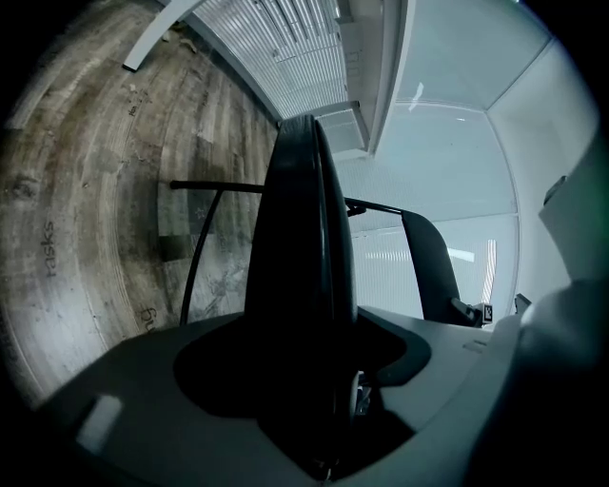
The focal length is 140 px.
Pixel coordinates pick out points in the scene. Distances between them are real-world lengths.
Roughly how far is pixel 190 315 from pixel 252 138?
0.933 meters

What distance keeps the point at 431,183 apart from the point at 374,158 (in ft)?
1.721

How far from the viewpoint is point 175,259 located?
315 mm

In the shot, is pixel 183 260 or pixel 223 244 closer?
pixel 183 260

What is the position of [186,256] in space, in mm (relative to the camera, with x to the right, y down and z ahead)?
(-336, 43, 350)

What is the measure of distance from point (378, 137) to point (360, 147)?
10.52 inches

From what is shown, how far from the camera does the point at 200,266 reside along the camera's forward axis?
1.277 ft

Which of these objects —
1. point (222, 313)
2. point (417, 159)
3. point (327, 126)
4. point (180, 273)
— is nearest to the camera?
point (180, 273)

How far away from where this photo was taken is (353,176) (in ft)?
3.524

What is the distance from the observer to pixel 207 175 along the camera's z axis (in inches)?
17.33

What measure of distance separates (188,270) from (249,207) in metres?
0.414

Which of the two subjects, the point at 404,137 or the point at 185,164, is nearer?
the point at 185,164

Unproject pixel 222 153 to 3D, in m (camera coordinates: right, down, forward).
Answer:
(-0.341, -0.375, 0.506)

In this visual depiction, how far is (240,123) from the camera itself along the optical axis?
61.4 cm

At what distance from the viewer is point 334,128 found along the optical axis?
107.8 cm

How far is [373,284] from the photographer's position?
3.559 ft

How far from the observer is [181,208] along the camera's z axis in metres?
0.344
